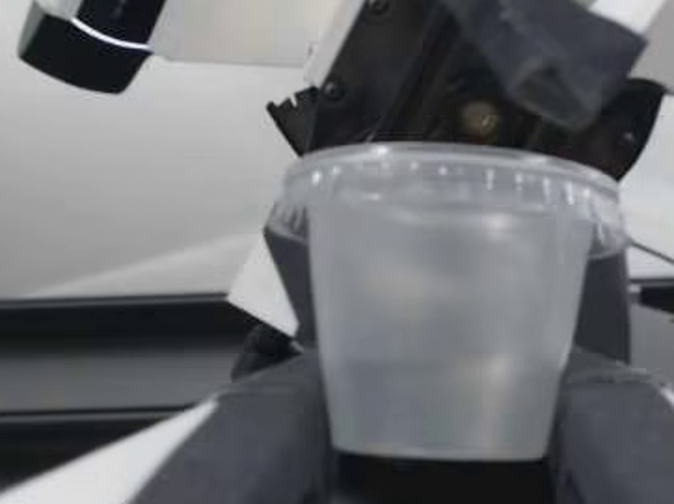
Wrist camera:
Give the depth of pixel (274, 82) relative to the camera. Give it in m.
Maybe 0.846 metres.
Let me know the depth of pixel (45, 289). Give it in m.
Depth: 0.889 metres.
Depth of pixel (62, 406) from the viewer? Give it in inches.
Around 25.3 inches.
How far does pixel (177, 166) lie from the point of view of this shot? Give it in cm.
86.6 centimetres, roughly.
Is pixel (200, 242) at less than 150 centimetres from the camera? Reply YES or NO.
YES
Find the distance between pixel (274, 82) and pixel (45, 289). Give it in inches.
About 8.9 inches, straight-line.
